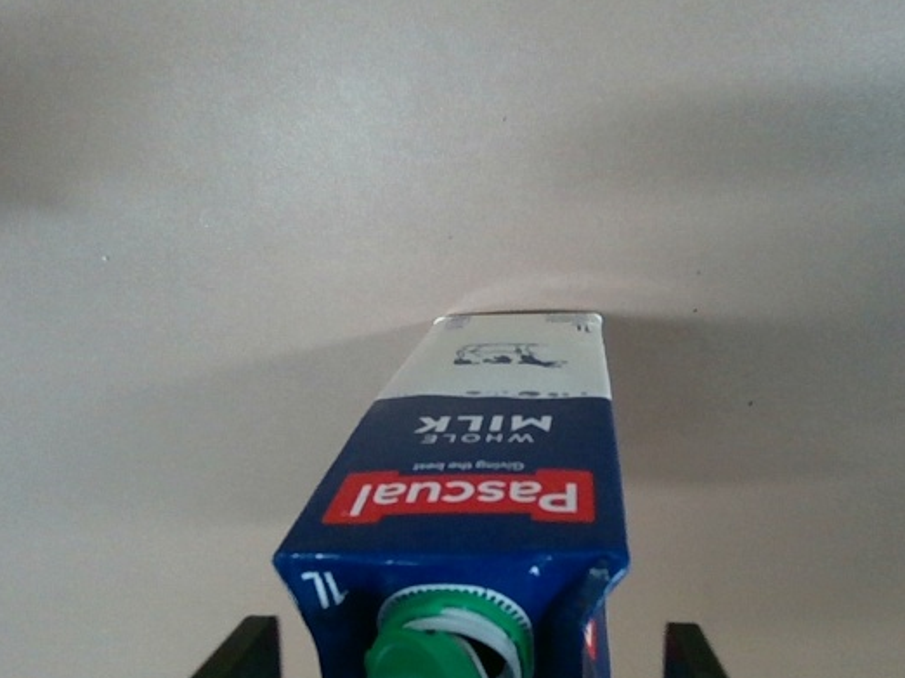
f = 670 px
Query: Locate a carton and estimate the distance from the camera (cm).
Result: [474, 451], 16.4 cm
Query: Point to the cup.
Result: Not in the image.
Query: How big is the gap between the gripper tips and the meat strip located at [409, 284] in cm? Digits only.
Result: Not in the image.
